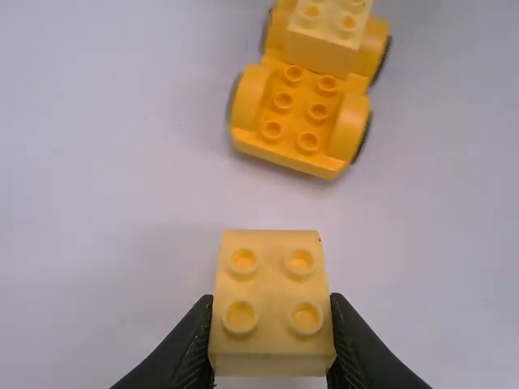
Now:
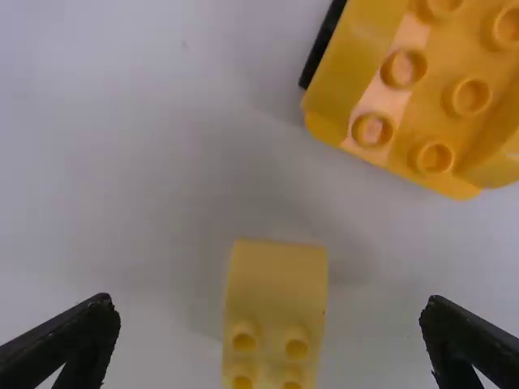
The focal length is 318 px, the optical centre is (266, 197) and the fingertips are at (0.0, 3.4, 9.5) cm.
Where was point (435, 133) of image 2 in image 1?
[305, 129]
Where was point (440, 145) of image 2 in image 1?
[309, 133]
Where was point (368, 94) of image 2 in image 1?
[265, 115]
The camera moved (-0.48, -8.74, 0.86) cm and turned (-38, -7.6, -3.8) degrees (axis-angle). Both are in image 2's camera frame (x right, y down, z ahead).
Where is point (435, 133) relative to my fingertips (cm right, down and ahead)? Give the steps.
Match in image 1: (305, 129)
Lens distortion: small
Without the rotation = (305, 129) rotated by (38, 7.6, 3.8) degrees = (401, -186)
Parallax in y = -186 - 133 = -319 px
Pixels from centre = -186 - 197 = -383 px
Depth = (focal length * move down - pixels from centre * move ahead) / parallax = (318 * (-8.74) - (-383) * 0.86) / (-319) = (-2779.32 - (-329.38)) / (-319) = -2449.94 / (-319) = 7.7 cm
Right of the camera = (x - centre x) * depth / focal length = (435 - 266) * 7.7 / 318 = 4.1 cm
Down from the camera = (y - centre y) * depth / focal length = (133 - 197) * 7.7 / 318 = -1.5 cm
From the fingertips = (right, down, depth) - fingertips = (4.1, -1.5, 7.7) - (0.0, 3.4, 9.5) = (4.1, -4.9, -1.8) cm
Between the fingers? no
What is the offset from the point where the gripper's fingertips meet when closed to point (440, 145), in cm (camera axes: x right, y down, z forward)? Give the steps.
Match in image 1: (309, 133)
Lens distortion: small
Without the rotation = (309, 133) rotated by (38, 7.6, 3.8) degrees = (405, -176)
Parallax in y = -176 - 145 = -321 px
Pixels from centre = -176 - 197 = -373 px
Depth = (focal length * move down - pixels from centre * move ahead) / parallax = (318 * (-8.74) - (-373) * 0.86) / (-321) = (-2779.32 - (-320.78)) / (-321) = -2458.54 / (-321) = 7.7 cm
Right of the camera = (x - centre x) * depth / focal length = (440 - 266) * 7.7 / 318 = 4.2 cm
Down from the camera = (y - centre y) * depth / focal length = (145 - 197) * 7.7 / 318 = -1.3 cm
From the fingertips = (right, down, depth) - fingertips = (4.2, -1.3, 7.7) - (0.0, 3.4, 9.5) = (4.2, -4.7, -1.8) cm
Between the fingers? no
